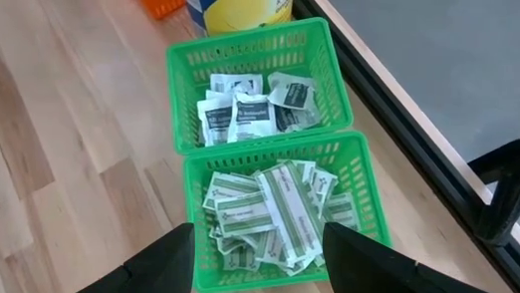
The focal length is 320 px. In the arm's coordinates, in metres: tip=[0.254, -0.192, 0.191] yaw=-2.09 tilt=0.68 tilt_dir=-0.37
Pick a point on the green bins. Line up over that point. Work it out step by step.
Green bins: pixel (253, 248)
Where the gripper would land: (269, 261)
Offset right in the picture ~ -0.015 m
Offset up in the picture ~ 0.014 m
Picture right, in the arm's axes = (cos(yaw), sin(yaw)) = (cos(-2.09), sin(-2.09)) = (-0.496, -0.868)
Picture up, in the arm's axes = (-sin(yaw), cos(yaw)) = (0.868, -0.496)
Move = offset right * picture right + offset up * picture up = -0.015 * (-0.496, -0.868) + 0.014 * (0.868, -0.496) = (0.020, 0.006) m
Target = tip + move = (0.254, -0.192) + (0.020, 0.006) = (0.274, -0.186) m
Length of the move = sqrt(0.020**2 + 0.006**2) = 0.021 m
Lined up before moving (within 0.02 m)? 0.021 >= 0.02, so no
